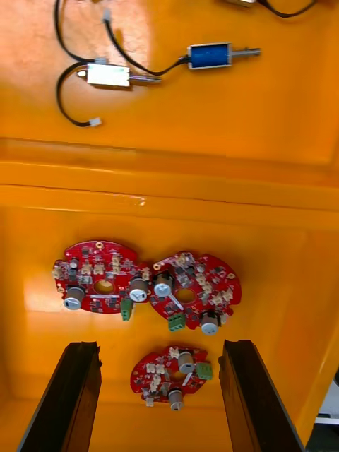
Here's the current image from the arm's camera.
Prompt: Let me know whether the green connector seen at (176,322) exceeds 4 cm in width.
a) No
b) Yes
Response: a)

